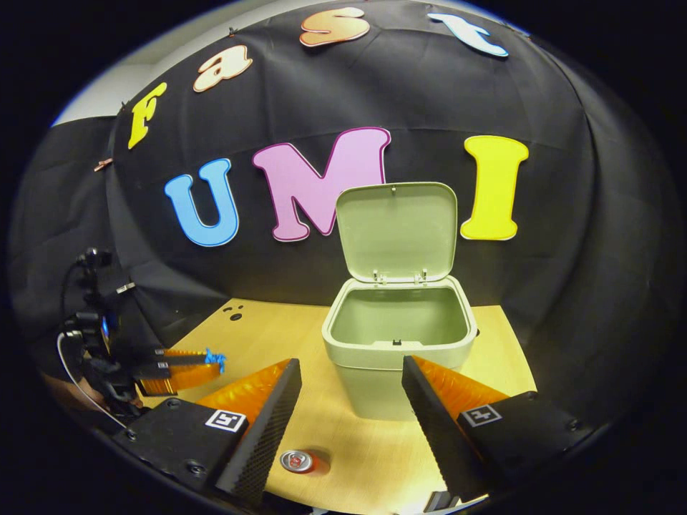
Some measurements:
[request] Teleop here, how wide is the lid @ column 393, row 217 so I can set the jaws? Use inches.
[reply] 7.3 in
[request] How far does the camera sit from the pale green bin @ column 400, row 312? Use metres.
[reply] 0.432 m
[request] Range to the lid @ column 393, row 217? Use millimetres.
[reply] 338 mm
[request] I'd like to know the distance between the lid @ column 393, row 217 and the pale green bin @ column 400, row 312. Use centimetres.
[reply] 21.3 cm
